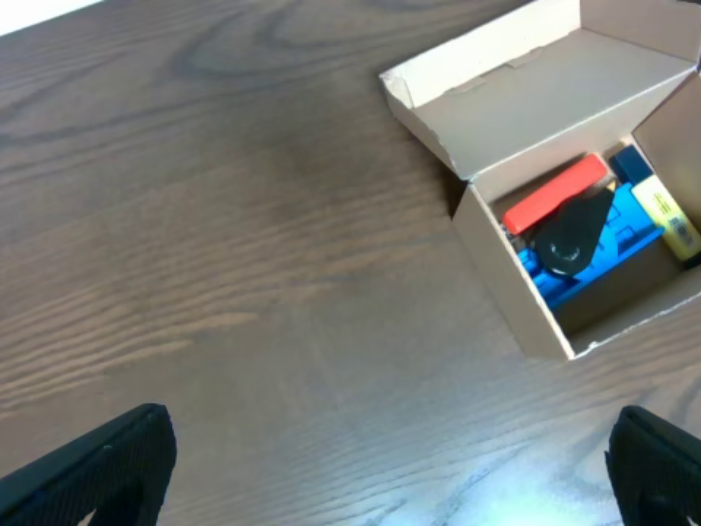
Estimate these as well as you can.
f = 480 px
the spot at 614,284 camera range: 390 millimetres
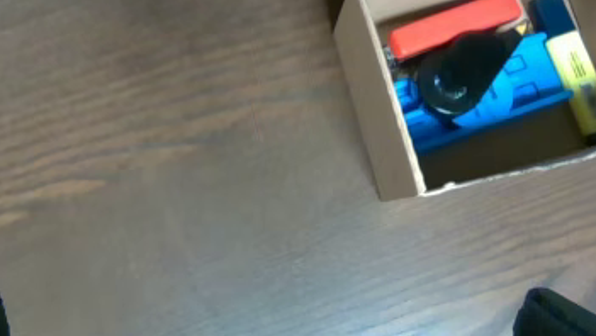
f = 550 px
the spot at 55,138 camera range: 399 millimetres
